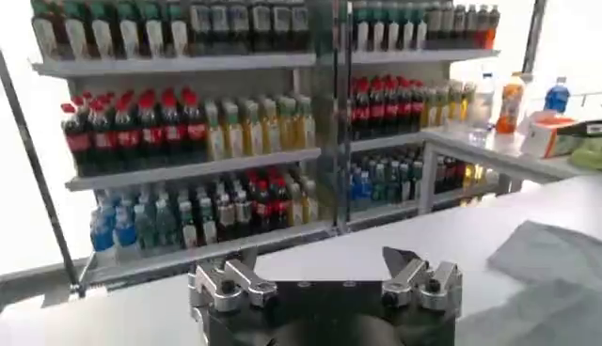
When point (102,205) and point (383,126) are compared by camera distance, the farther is point (383,126).
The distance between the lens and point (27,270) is 163 cm.
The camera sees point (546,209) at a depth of 57 cm.
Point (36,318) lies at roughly 36 cm from the camera.
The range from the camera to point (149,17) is 97 cm.
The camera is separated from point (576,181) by 69 cm.
